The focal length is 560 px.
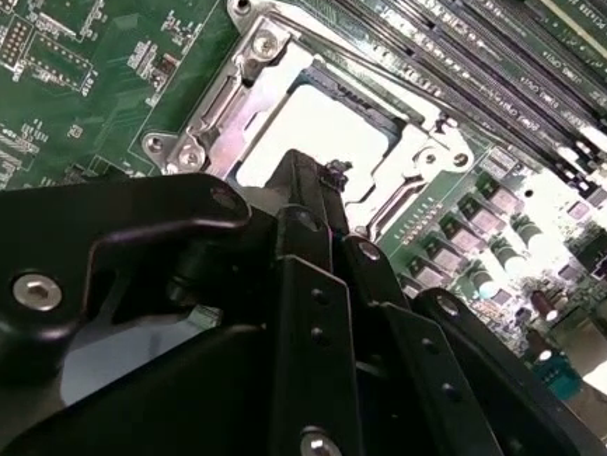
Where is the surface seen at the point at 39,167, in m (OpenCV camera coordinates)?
(-0.095, -0.022, 0.193)

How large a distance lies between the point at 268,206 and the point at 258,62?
67mm

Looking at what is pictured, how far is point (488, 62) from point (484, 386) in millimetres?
118

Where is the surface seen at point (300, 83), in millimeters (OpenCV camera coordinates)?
(-1, -47, 180)

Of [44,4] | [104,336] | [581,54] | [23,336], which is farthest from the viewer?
[581,54]

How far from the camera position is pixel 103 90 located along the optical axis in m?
0.181

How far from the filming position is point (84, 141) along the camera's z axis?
7.47 inches

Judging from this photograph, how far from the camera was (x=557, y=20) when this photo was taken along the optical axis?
0.180m

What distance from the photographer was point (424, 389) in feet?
0.273

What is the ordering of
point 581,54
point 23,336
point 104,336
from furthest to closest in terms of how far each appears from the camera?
point 581,54
point 104,336
point 23,336

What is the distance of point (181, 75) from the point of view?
0.181 meters

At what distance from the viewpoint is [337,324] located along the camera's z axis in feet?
0.289

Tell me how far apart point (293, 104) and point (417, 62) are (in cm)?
4.3

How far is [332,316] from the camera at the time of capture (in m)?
0.090

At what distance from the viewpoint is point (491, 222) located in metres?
0.211

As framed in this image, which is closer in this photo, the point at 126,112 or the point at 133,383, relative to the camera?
the point at 133,383

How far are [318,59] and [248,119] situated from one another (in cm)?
3.0

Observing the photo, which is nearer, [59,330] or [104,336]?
[59,330]

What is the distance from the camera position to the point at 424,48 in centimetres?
18.1

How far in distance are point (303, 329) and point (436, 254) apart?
0.144m

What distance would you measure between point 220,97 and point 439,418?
131 mm

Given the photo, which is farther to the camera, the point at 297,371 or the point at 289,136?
the point at 289,136

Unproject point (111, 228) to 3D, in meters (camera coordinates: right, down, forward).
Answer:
(-0.030, 0.000, 0.085)
